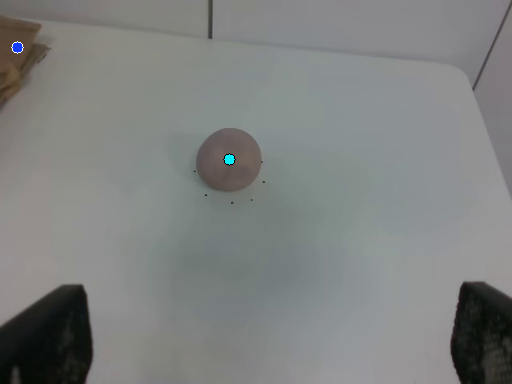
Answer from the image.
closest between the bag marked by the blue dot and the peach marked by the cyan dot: peach
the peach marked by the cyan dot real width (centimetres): 7
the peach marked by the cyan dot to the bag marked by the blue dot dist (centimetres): 30
